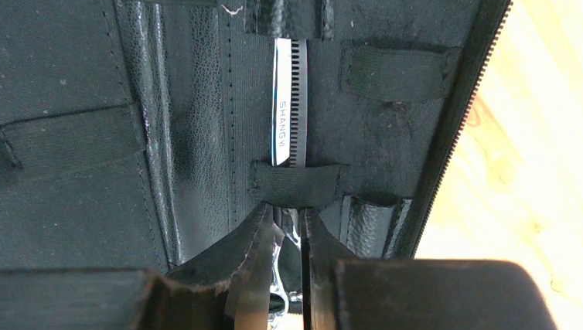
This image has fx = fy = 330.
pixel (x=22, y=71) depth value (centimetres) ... 10.0
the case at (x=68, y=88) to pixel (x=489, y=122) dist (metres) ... 0.161
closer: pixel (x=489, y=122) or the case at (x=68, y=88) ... case at (x=68, y=88)
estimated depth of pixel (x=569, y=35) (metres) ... 0.125
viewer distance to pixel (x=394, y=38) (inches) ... 4.5
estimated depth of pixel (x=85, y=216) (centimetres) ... 12.8
